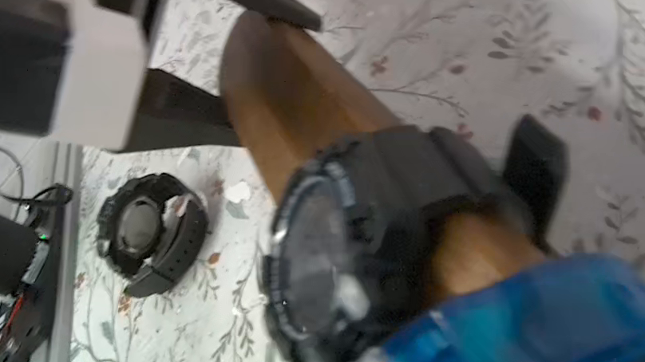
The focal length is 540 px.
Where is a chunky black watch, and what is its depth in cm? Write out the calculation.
Pixel: (153, 222)
Edge pixels: (107, 261), (200, 201)
Apparent span = √((200 − 107)² + (261 − 201)²) = 111 px
Real span ≈ 7.1 cm
Distance = focal length × real span / apparent span = 540 × 7.1 / 111 = 34.5 cm
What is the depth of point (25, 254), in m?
0.495
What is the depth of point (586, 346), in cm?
8.2
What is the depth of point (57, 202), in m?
0.561
